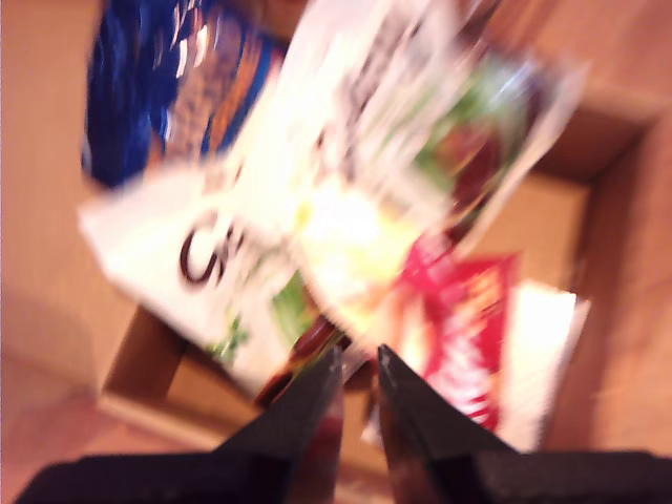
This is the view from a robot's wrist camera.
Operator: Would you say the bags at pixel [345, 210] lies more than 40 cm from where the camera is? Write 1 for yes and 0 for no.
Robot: 0
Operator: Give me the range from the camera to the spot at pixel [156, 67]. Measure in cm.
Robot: It's roughly 20.1 cm from the lens.
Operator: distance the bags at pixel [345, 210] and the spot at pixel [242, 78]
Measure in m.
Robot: Approximately 0.073 m.
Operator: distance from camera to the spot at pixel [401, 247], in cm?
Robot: The depth is 21.7 cm.
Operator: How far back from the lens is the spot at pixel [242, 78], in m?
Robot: Around 0.207 m.
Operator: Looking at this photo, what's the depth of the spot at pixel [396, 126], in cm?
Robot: Depth: 20.0 cm.
